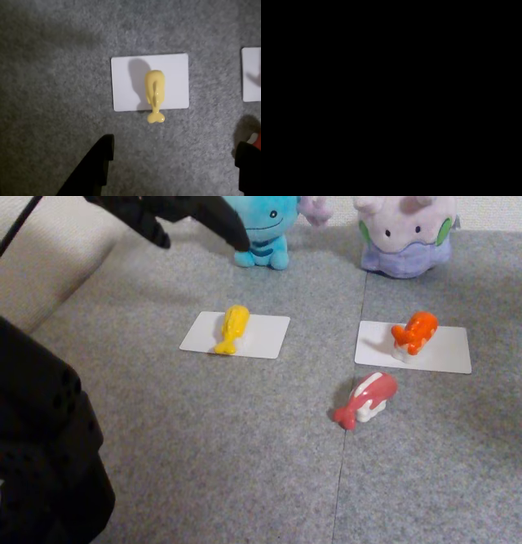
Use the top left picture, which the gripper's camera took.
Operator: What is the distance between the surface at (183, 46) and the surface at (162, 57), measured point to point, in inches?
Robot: Approximately 2.2 in
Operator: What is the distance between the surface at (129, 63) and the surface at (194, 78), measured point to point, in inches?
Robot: Approximately 6.3 in
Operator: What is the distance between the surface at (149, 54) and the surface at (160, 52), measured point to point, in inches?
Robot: Approximately 1.0 in
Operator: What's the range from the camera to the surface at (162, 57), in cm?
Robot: Approximately 23.9 cm
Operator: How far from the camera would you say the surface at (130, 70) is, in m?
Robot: Approximately 0.244 m
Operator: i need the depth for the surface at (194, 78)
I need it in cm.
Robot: Approximately 24.3 cm
